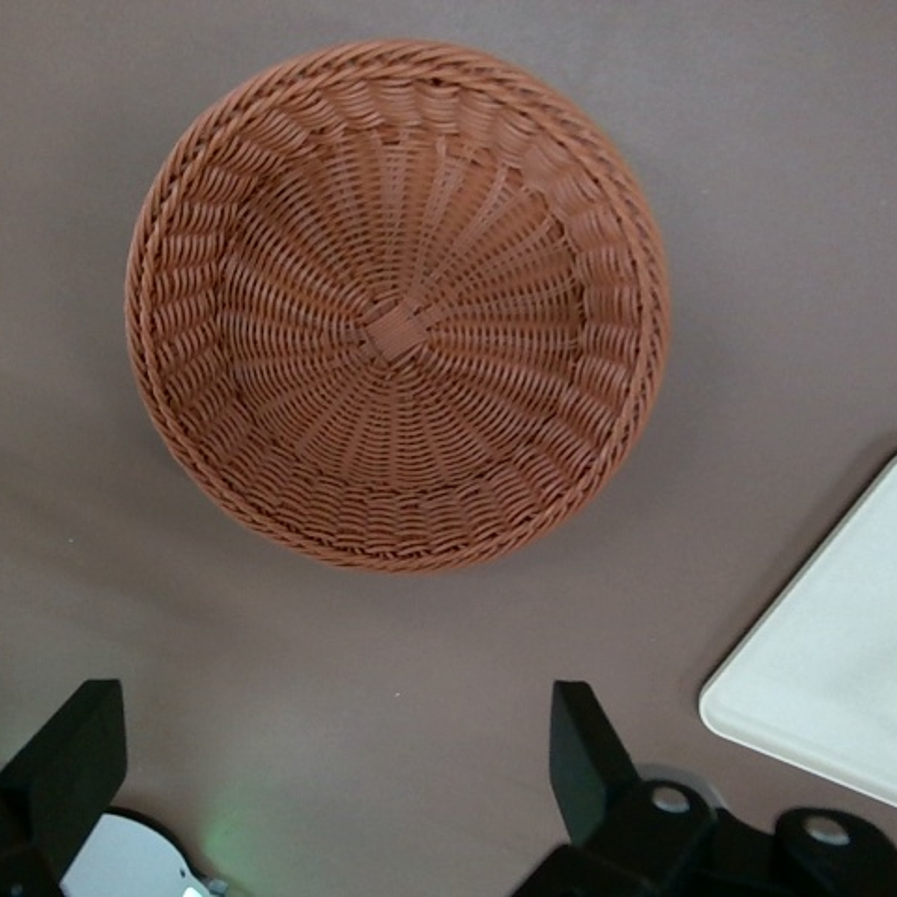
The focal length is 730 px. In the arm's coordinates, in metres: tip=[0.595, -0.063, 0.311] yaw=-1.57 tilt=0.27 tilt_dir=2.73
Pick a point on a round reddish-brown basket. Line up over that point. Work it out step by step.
Round reddish-brown basket: pixel (398, 275)
Where the gripper would land: (428, 347)
Gap right in the image ≈ -0.018 m
Gap up in the image ≈ 0.043 m
Image right, in the arm's axes = (cos(yaw), sin(yaw)) = (cos(-1.57), sin(-1.57)) = (0.001, -1.000)
Image up, in the arm's axes = (-sin(yaw), cos(yaw)) = (1.000, 0.001)
Move = gap right × image right + gap up × image up = -0.018 × (0.001, -1.000) + 0.043 × (1.000, 0.001) = (0.043, 0.018) m
Goal = tip + move = (0.595, -0.063) + (0.043, 0.018) = (0.638, -0.045) m
Length of the move = √(0.043² + 0.018²) = 0.047 m
Lined up already (within 0.02 m)? 0.047 ≥ 0.02, so no
